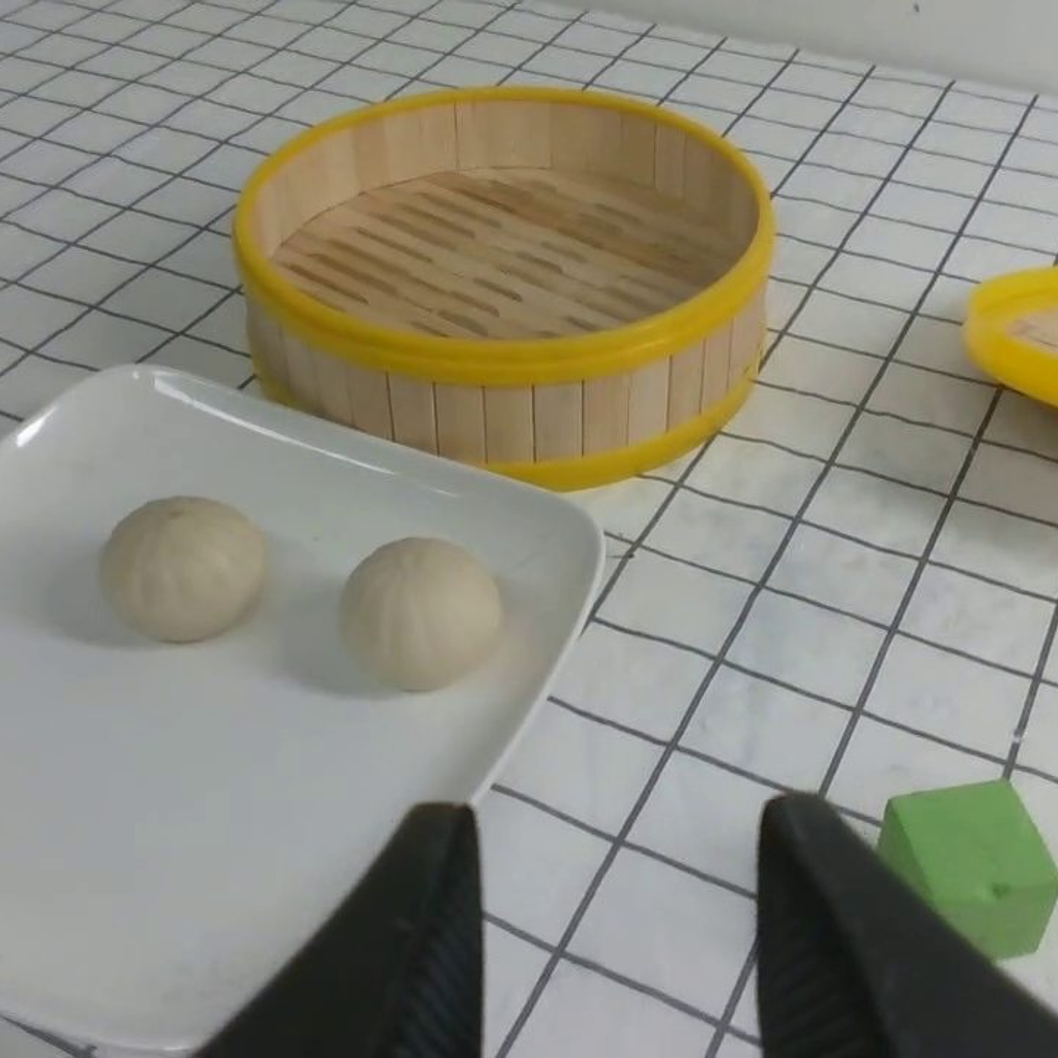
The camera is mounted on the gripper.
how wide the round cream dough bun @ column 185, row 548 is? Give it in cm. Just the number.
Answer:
5.2
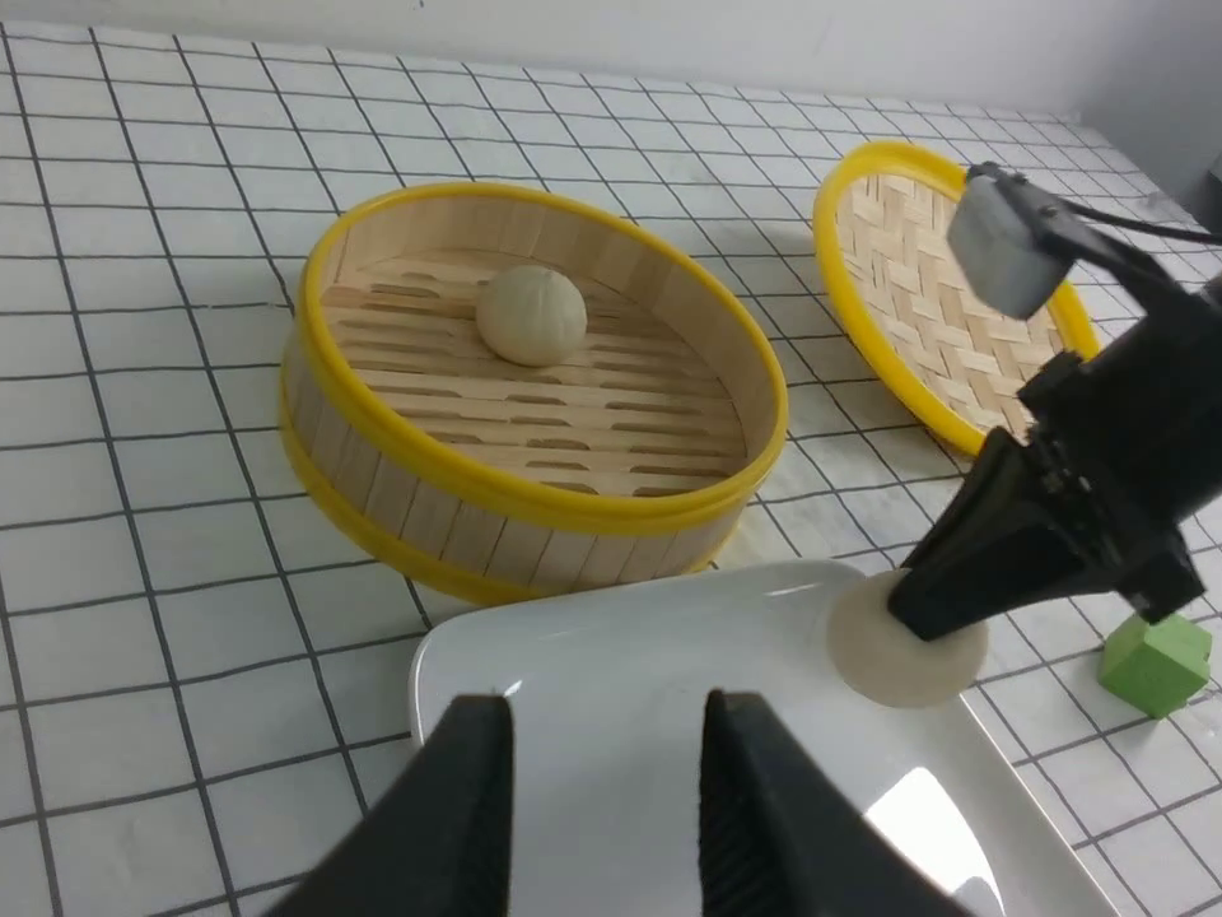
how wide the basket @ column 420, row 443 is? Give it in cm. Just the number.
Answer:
19.6
